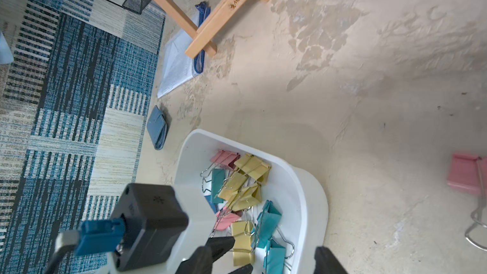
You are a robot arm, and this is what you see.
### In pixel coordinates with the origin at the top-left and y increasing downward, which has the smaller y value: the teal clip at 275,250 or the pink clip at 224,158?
the pink clip

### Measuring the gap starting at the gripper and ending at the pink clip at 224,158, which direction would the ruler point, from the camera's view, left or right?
left

